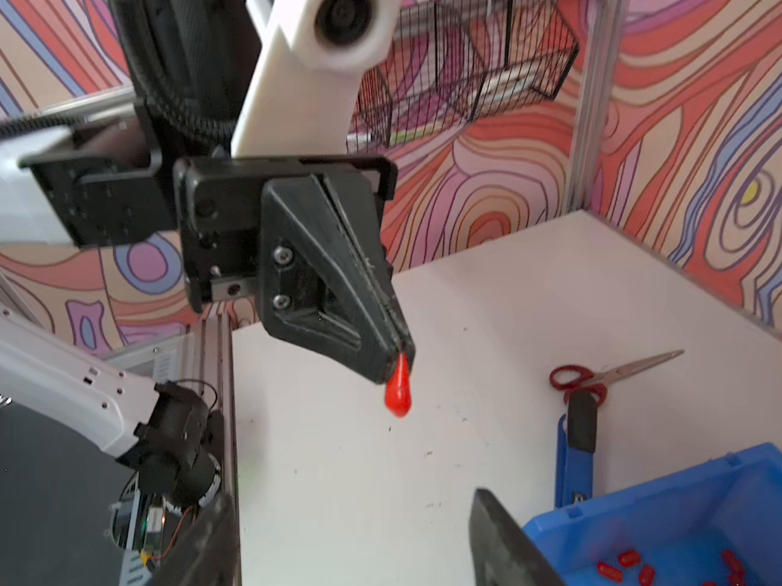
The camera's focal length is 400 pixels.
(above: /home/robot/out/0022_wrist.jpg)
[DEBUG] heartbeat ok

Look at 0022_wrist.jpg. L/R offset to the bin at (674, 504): right: 26.0 centimeters
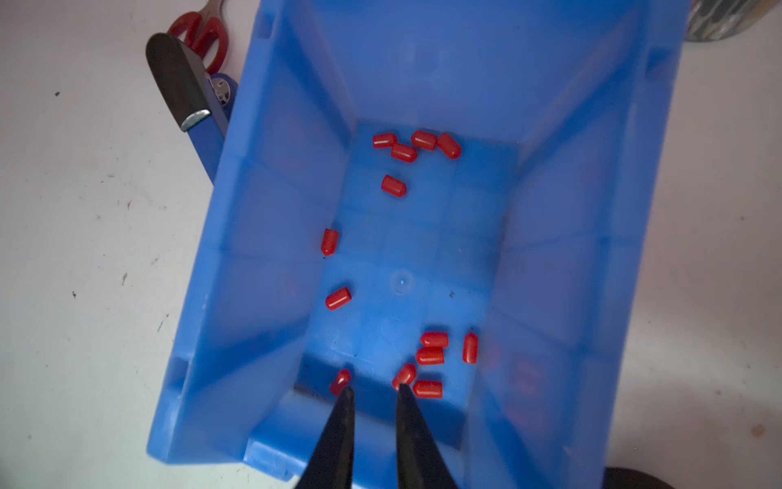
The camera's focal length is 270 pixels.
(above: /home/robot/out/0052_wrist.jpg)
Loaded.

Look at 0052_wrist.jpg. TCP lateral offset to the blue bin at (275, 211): left: 5.7 centimeters
